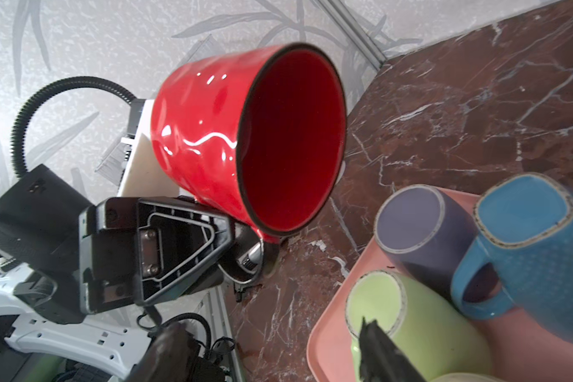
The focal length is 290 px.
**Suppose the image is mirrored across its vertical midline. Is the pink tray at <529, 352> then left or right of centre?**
Left

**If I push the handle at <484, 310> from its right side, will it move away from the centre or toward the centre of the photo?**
Toward the centre

